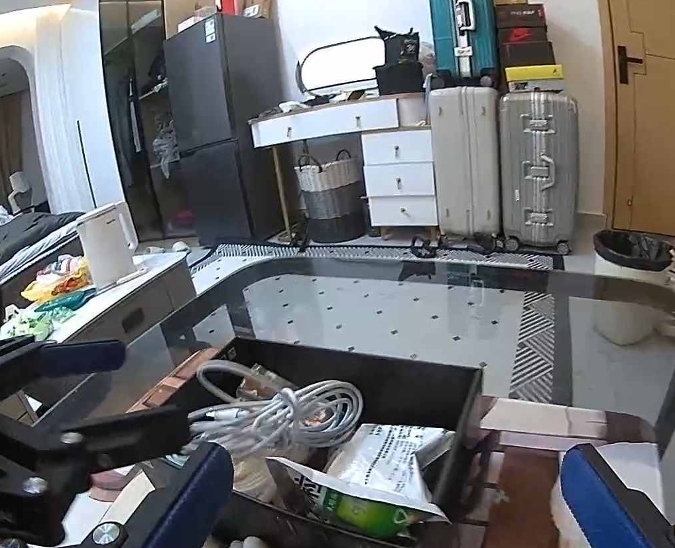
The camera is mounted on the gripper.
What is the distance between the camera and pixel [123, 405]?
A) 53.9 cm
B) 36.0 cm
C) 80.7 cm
B
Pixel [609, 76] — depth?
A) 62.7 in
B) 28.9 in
A
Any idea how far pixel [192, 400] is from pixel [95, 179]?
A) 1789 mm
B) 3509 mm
B
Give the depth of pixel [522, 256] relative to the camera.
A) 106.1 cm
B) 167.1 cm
B
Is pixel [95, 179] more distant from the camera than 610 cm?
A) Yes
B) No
B
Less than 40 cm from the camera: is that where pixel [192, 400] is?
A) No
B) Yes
B
